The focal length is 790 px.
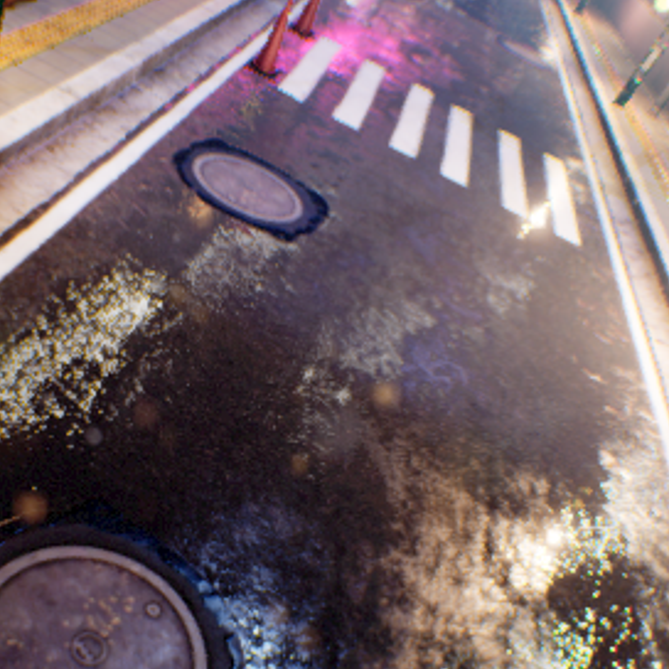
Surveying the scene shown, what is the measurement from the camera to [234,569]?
12.3 ft

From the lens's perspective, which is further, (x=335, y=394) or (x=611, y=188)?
(x=611, y=188)

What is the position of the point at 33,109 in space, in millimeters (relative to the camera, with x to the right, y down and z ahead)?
(-2348, -1706, 6093)

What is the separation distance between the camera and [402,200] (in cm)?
872

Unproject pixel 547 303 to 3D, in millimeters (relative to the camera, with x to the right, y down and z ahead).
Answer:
(2048, -246, 8282)

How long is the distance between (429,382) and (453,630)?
88.9 inches

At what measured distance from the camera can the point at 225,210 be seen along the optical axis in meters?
6.71

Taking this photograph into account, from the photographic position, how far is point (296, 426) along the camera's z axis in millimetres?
4861

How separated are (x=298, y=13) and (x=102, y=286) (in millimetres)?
9209

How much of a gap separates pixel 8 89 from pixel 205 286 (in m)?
2.30

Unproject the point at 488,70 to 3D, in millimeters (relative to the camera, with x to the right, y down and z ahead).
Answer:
(2705, -4779, 15977)

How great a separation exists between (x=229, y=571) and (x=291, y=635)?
0.43 metres

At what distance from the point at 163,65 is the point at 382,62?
201 inches

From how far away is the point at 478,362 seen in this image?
261 inches

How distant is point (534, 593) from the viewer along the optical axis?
466cm

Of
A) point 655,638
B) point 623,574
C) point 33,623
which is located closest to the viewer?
point 33,623

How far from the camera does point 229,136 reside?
26.2 ft

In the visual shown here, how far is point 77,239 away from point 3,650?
3.19m

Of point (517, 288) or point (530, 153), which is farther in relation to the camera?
point (530, 153)

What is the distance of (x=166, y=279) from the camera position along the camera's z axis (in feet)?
18.0

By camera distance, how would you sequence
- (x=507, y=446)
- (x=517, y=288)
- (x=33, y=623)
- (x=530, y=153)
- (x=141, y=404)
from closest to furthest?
(x=33, y=623) < (x=141, y=404) < (x=507, y=446) < (x=517, y=288) < (x=530, y=153)

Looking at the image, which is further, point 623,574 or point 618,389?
point 618,389

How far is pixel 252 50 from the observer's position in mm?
10492
